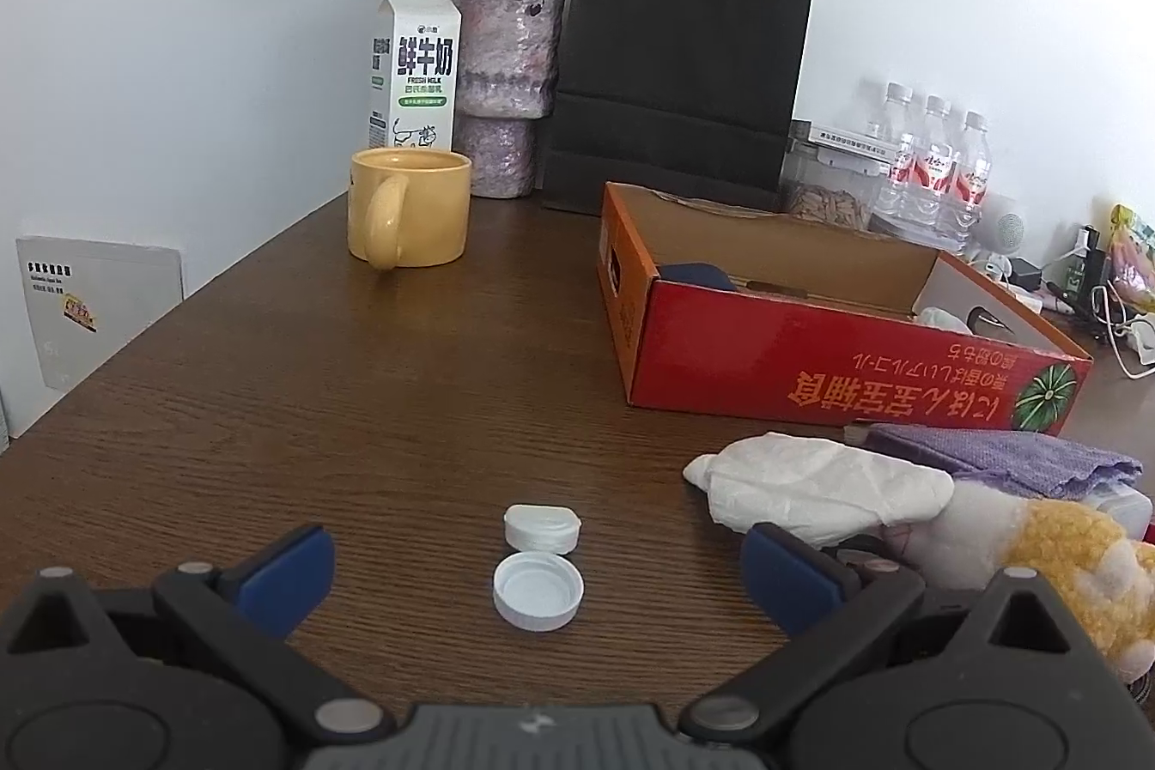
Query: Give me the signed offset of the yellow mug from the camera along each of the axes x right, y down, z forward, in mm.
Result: (-95, -123, 442)
